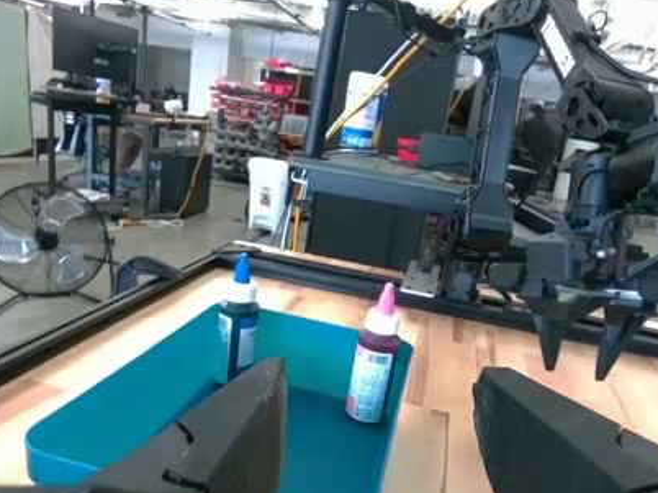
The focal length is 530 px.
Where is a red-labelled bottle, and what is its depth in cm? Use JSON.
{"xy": [377, 341], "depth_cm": 41.4}
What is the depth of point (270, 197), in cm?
332.6
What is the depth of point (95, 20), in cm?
276.1
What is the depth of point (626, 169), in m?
0.435
